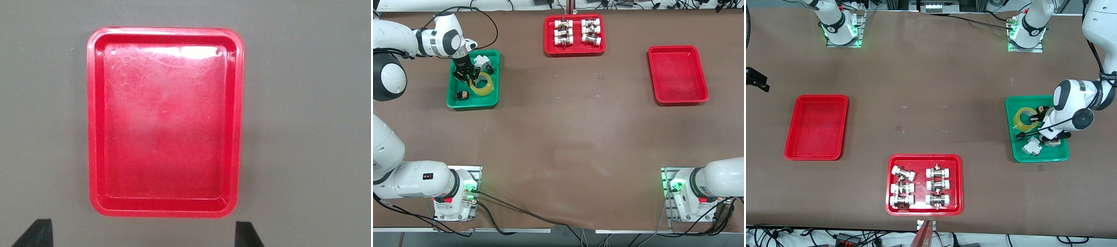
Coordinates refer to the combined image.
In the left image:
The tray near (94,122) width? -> roughly 26.7 cm
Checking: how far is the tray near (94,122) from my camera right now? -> roughly 53.7 cm
